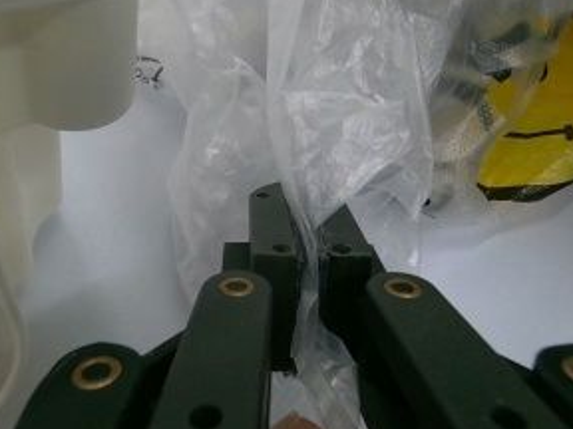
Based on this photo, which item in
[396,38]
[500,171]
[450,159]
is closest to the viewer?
[396,38]

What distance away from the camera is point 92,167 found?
0.127 metres

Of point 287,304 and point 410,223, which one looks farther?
point 410,223

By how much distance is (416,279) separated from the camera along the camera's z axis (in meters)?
0.079

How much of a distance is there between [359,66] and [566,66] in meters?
0.082

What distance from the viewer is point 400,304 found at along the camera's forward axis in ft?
0.235

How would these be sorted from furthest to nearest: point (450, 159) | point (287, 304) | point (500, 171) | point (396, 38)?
point (500, 171), point (450, 159), point (396, 38), point (287, 304)

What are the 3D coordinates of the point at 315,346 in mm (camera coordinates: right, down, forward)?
(6, 26, 87)

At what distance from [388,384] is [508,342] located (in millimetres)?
86

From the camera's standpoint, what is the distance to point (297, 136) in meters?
0.098

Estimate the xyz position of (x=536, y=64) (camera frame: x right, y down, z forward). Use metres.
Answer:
(0.076, -0.046, 0.139)

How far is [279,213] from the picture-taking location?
0.095m

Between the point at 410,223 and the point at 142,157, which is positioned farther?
the point at 142,157

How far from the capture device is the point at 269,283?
82mm

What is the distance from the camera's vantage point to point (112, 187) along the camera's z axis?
0.125 meters

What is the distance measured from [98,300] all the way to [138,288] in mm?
10

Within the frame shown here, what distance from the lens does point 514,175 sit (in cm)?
15.5

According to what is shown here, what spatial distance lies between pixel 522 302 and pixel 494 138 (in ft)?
0.181

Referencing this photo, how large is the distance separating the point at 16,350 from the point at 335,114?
0.082 meters

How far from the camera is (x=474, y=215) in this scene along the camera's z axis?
16.1 centimetres

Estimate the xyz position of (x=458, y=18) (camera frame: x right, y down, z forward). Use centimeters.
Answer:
(4.3, -4.9, 11.2)

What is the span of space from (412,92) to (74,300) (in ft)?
0.320

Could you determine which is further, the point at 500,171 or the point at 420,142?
the point at 500,171
